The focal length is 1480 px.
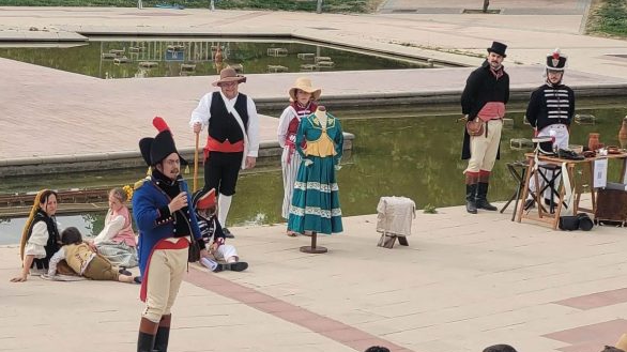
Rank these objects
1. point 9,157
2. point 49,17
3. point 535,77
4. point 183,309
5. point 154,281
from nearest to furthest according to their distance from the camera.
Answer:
point 154,281 → point 183,309 → point 9,157 → point 535,77 → point 49,17

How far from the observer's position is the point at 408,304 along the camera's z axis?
1370 cm

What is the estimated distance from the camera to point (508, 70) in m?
30.9

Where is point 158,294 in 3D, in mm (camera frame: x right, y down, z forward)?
(-1154, 887, 10975)

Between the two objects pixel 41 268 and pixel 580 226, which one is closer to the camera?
pixel 41 268

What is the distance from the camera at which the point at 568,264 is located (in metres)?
15.5

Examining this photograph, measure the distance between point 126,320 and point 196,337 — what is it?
2.64ft

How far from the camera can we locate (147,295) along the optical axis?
1102 centimetres

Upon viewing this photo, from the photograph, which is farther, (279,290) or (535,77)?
(535,77)

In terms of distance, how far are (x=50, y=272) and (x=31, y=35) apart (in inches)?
867

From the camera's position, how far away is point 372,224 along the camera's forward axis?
56.5 feet

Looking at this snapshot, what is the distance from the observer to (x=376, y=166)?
2158 cm

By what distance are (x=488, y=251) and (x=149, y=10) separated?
1194 inches

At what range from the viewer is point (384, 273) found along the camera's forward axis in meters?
14.8

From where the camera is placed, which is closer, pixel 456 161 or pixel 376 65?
pixel 456 161

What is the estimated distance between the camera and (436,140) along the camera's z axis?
24104 millimetres

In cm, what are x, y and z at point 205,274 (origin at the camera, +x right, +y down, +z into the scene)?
(-107, 98, 1466)

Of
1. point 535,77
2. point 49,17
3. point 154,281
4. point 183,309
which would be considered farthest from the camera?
point 49,17

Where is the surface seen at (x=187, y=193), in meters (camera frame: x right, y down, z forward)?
(-0.94, 0.13, 11.04)

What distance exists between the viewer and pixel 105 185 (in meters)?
19.1

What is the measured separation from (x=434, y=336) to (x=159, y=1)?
35329mm

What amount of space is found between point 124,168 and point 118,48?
49.8ft

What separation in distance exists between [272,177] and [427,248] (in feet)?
15.6
